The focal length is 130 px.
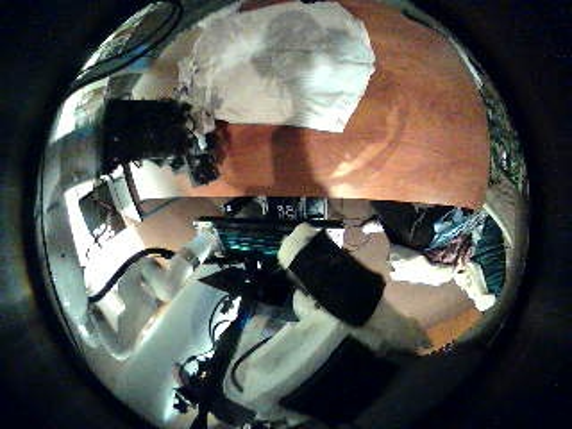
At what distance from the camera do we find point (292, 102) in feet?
0.623

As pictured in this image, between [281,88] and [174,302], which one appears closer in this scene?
[281,88]

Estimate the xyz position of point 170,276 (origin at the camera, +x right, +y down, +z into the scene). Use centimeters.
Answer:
(-37.8, 22.2, 34.6)

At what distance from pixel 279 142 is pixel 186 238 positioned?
2456mm

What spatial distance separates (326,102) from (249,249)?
0.514 m

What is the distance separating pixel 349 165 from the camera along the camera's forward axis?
0.769ft

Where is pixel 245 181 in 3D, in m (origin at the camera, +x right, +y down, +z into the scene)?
(-0.088, -0.073, 0.320)

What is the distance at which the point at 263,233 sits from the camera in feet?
1.493

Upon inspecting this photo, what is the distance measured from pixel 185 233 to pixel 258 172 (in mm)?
2299

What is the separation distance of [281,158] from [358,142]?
0.504 feet

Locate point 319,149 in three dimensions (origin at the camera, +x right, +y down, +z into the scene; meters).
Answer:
(0.071, -0.118, 0.239)

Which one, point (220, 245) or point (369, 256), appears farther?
point (369, 256)

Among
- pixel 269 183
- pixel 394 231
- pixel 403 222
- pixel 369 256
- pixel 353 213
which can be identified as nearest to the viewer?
pixel 269 183

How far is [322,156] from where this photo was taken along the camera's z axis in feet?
0.797

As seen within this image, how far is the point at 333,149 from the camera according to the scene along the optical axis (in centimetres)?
23.1

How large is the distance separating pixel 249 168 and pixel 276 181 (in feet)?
0.232

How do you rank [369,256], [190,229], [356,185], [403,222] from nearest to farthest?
[356,185], [403,222], [369,256], [190,229]

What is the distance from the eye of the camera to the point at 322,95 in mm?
180

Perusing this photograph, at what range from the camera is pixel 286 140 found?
0.248 m

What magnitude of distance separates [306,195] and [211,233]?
43.5 cm

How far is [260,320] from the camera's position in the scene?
215 mm

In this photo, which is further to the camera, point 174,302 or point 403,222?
point 174,302

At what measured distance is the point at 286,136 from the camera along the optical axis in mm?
245
